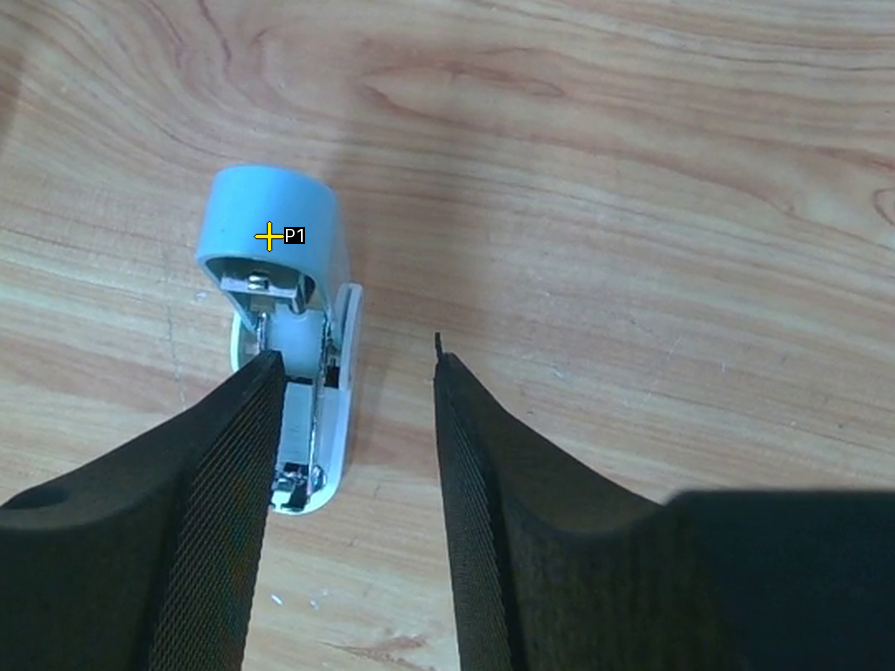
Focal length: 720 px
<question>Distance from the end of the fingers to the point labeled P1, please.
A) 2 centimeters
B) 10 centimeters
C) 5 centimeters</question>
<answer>C</answer>
